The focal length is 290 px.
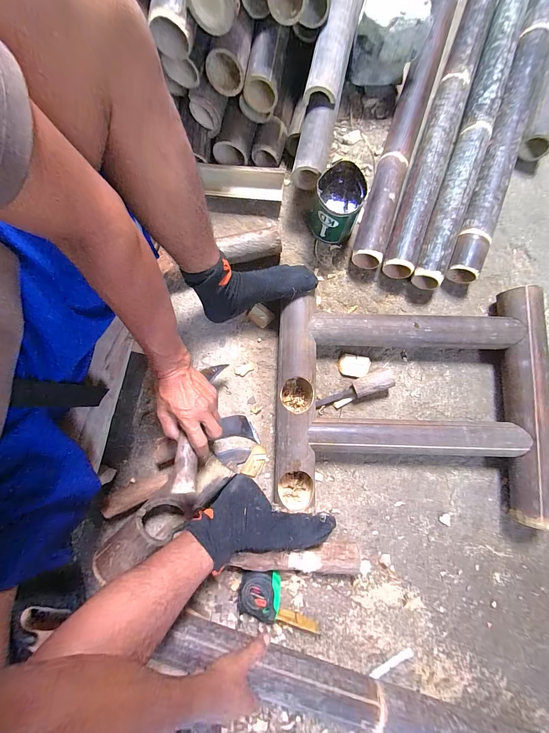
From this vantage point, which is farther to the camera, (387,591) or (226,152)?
(226,152)

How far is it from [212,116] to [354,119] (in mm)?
343

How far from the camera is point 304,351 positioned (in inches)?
21.39

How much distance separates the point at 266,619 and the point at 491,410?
0.580m

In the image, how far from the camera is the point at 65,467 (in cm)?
40.7

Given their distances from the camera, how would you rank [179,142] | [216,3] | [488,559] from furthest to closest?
1. [488,559]
2. [216,3]
3. [179,142]

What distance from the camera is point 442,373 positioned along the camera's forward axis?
58.9 cm

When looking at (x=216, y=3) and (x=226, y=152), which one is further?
(x=226, y=152)

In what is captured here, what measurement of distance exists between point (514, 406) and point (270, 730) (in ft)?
2.431

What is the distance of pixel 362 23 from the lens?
574 mm

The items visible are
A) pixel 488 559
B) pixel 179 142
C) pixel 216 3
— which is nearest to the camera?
pixel 179 142

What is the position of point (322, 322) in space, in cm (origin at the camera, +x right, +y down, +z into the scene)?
(9.4, -8.5, 55.3)

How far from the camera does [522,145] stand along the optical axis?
23.53 inches

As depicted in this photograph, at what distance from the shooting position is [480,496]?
0.555m

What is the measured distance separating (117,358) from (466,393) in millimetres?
683

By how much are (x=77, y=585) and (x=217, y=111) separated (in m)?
0.936

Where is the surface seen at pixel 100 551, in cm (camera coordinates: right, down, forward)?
(-30.6, 32.8, 52.3)

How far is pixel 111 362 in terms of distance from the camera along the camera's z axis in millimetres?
506

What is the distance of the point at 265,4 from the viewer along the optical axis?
0.467 metres

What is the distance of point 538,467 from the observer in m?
0.492

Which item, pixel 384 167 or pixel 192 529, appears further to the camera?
pixel 384 167

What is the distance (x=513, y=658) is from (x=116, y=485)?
806 mm

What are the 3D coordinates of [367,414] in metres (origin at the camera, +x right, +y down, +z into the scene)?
(0.193, 0.100, 0.590)
